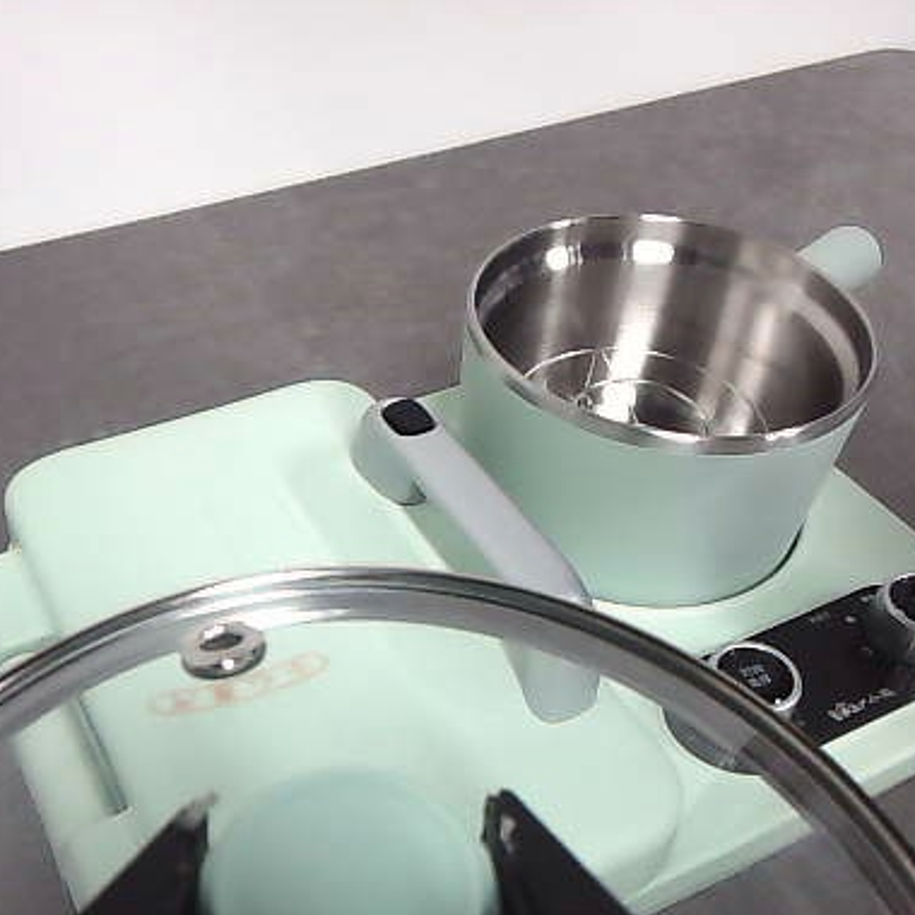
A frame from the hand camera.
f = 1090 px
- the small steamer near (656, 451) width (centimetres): 14.2
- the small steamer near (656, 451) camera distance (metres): 0.378
